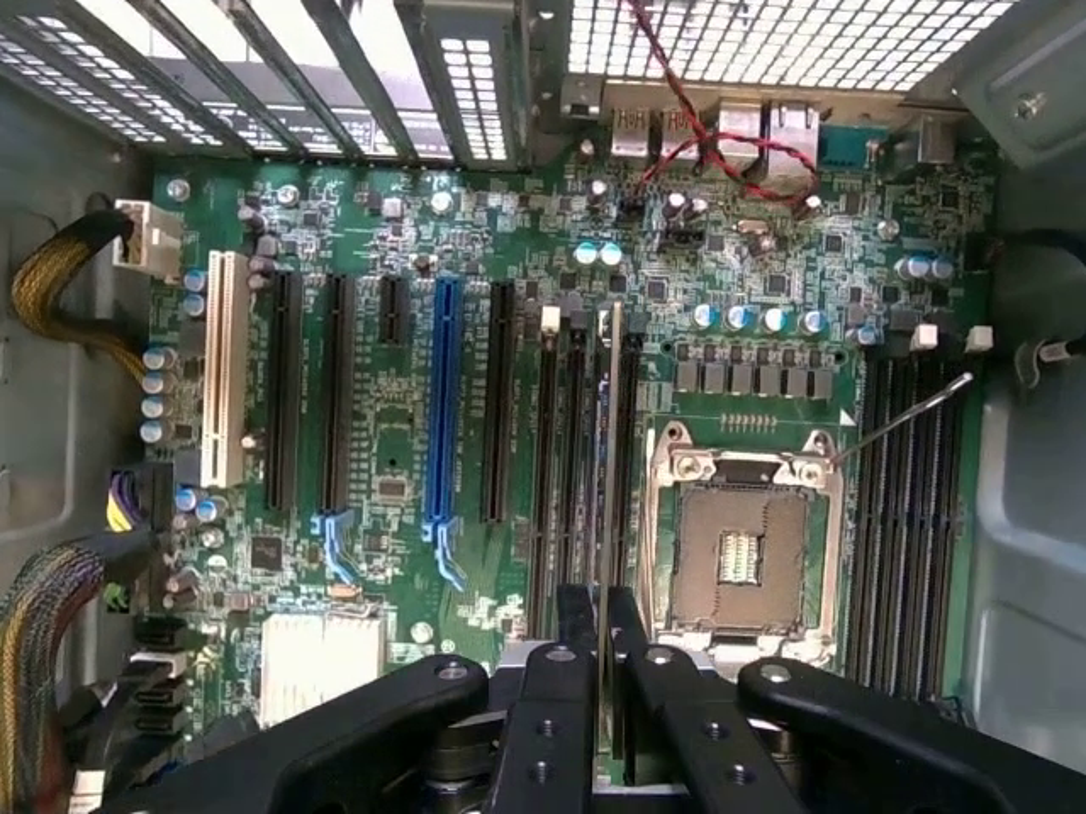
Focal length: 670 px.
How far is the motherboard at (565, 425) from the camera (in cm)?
25.9
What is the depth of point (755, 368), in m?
0.254
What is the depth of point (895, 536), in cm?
25.5
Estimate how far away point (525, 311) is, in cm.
25.5
